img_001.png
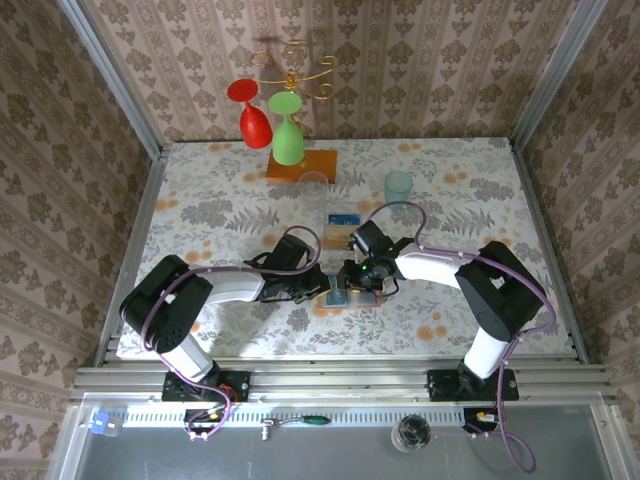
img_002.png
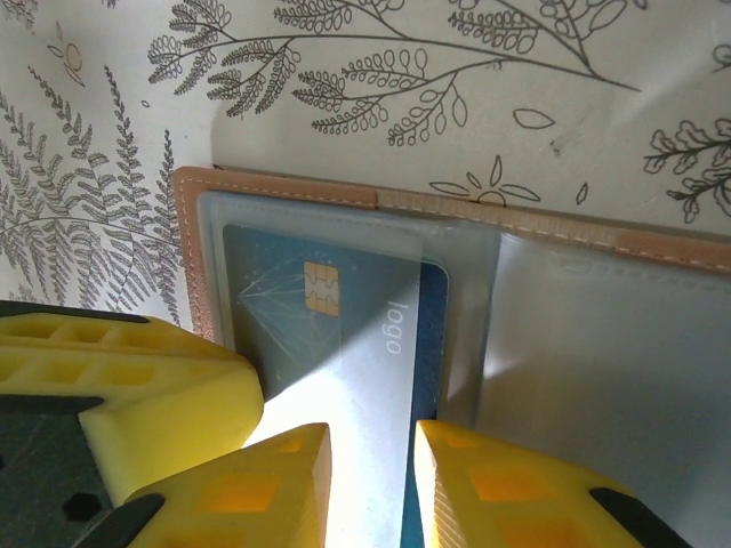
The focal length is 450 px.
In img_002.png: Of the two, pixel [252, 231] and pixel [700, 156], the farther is pixel [252, 231].
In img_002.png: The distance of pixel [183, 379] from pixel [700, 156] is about 10.0 cm.
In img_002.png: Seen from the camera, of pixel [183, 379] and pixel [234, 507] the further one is pixel [183, 379].
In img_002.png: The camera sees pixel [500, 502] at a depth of 6.1 cm.
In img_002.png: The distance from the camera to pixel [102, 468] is 7.9 cm.
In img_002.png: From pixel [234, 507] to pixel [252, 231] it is 5.8 cm.
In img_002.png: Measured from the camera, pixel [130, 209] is 13.9 cm away.
